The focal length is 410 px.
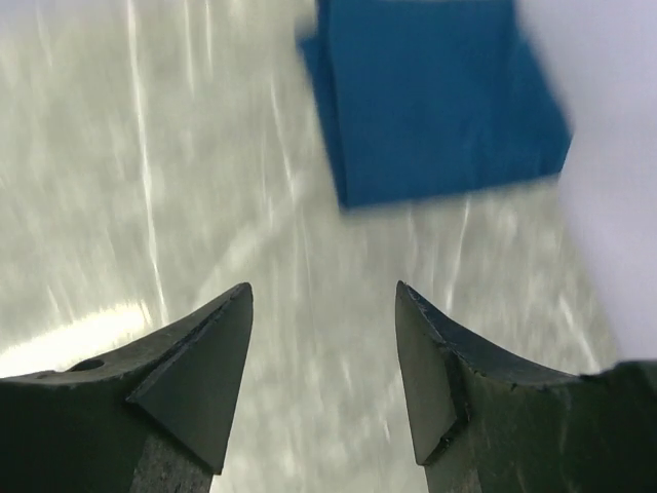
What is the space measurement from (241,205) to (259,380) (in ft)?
0.475

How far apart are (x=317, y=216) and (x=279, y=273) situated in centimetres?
6.0

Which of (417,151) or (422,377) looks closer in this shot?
(422,377)

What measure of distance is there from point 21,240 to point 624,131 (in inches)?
19.94

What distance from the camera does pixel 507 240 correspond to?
1.313 ft

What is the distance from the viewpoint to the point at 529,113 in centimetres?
39.2

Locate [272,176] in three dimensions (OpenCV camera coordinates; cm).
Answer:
(-5.6, -5.9, 34.9)

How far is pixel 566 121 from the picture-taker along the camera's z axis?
0.400 m

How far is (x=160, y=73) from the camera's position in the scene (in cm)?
33.5

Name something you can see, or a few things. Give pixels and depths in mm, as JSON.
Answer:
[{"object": "t-shirt", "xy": [436, 98], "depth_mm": 380}]

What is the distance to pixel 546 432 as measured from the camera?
0.155ft

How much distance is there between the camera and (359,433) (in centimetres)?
34.4

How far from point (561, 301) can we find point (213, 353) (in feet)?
1.319

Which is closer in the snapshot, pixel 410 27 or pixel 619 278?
pixel 410 27

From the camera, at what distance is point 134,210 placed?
1.047 ft

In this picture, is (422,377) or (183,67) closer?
(422,377)

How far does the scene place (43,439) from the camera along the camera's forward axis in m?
0.050

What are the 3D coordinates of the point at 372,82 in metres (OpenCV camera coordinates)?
(0.033, -0.149, 0.372)
